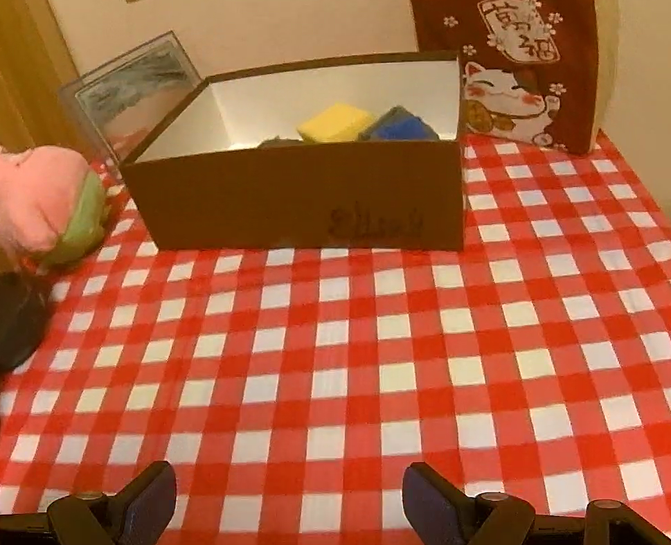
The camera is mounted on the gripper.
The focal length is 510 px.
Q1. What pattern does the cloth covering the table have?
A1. The cloth has a red and white checked pattern.

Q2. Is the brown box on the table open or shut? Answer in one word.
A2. Open

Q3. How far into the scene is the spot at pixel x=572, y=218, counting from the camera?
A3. 0.497 m.

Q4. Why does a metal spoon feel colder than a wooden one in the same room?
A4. Metal conducts heat away from your hand faster than wood does, so it feels colder even at the same temperature.

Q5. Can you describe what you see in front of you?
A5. I see a table with a checked cloth, holding a brown box with yellow and blue items inside, a pink and green plush item on the left and a dark red lucky-cat item at the back.

